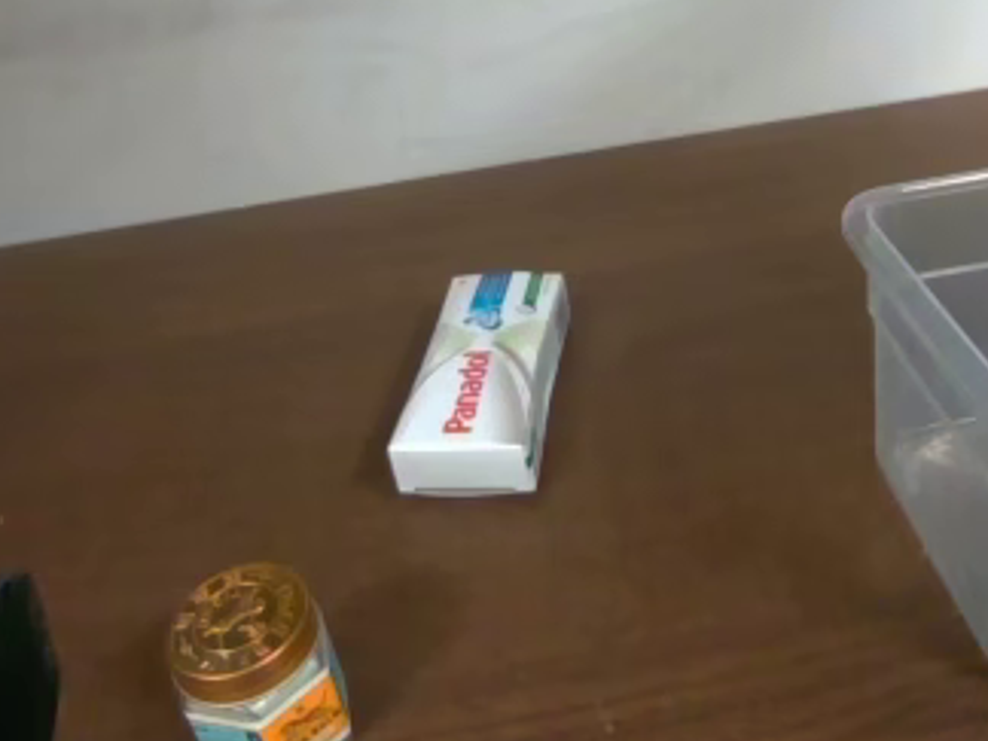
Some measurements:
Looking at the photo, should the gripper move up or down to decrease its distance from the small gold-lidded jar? down
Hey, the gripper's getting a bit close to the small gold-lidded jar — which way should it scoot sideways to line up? left
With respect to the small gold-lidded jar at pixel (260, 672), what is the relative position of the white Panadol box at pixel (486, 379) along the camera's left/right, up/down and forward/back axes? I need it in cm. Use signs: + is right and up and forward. [+5.0, +5.9, +13.0]
